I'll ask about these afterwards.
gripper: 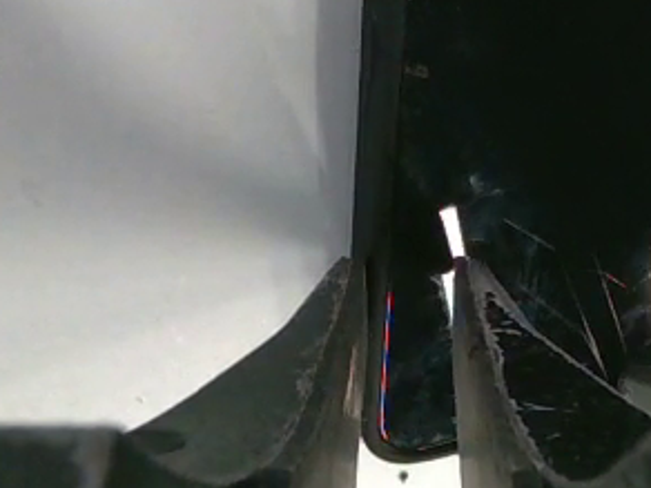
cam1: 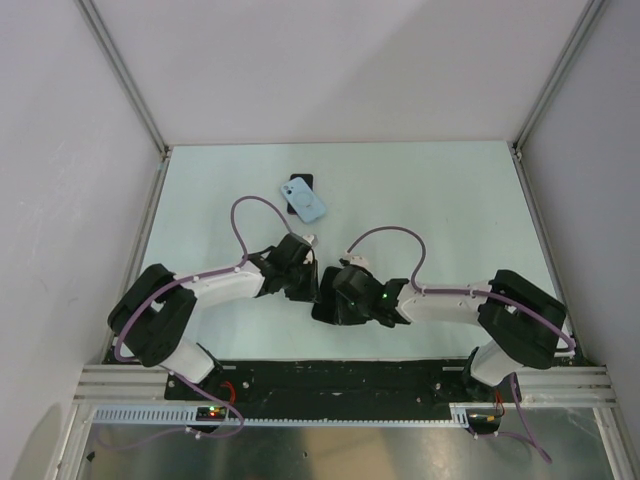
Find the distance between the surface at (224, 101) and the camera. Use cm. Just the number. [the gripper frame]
13.8

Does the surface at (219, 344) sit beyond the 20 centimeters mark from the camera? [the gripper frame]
no

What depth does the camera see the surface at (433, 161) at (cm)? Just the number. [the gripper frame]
14.6

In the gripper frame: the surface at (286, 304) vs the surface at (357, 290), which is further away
surface at (286, 304)

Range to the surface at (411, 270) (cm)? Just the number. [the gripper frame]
15.6

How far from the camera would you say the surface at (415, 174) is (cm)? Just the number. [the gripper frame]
14.6

